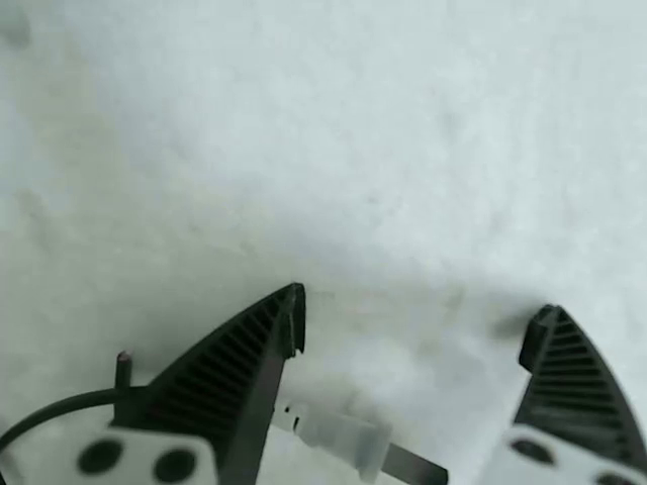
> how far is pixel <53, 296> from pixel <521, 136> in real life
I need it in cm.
About 13.0 cm.
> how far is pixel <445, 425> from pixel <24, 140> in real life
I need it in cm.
About 13.6 cm.
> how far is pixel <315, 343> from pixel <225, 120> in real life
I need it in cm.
About 6.3 cm.
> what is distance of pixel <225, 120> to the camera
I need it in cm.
That's 11.3 cm.
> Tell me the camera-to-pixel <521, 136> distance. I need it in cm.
Around 11.0 cm.
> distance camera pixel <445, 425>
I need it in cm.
Maybe 12.9 cm.
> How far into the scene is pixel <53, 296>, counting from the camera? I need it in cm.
Depth: 12.6 cm.
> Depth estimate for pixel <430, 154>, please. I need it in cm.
11.2 cm from the camera.
